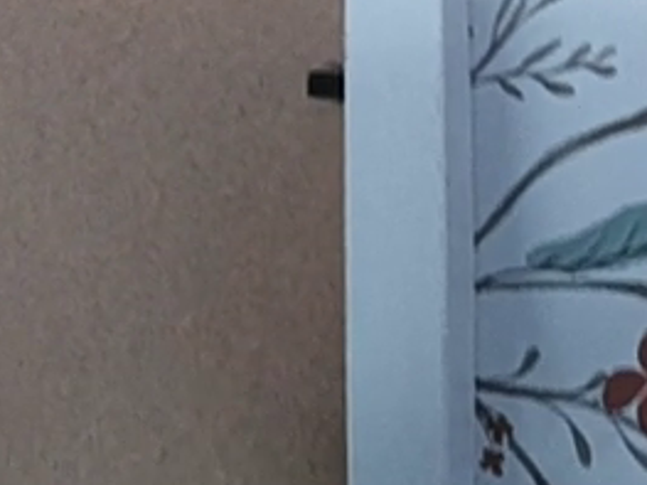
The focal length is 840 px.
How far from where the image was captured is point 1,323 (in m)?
0.164

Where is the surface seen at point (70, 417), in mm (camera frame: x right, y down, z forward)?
(-49, 33, 154)

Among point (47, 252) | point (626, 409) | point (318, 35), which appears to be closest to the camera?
point (626, 409)

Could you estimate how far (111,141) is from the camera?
0.503 ft

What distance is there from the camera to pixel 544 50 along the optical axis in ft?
0.406

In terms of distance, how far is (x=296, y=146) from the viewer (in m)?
0.136

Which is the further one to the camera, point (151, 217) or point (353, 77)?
point (151, 217)

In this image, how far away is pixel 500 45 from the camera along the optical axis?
127mm

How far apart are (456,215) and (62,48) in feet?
0.290

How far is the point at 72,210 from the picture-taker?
6.17 inches

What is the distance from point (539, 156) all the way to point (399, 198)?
2.2 centimetres

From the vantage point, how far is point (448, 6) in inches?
4.92

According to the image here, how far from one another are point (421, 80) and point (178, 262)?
5.3 cm

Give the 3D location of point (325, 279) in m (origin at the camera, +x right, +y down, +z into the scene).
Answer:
(0.000, 0.006, 0.132)

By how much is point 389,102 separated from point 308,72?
0.017 metres

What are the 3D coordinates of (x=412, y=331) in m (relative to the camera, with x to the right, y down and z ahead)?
(0.013, 0.013, 0.121)

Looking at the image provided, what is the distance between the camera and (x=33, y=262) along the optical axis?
0.160m

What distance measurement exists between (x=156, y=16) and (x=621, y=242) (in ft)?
0.300

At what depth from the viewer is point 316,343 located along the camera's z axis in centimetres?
13.2

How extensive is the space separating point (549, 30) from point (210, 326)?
2.90 inches

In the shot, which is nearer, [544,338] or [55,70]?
[544,338]

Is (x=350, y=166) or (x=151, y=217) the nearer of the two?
(x=350, y=166)

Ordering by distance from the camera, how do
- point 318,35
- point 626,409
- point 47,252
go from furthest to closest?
point 47,252 > point 318,35 > point 626,409
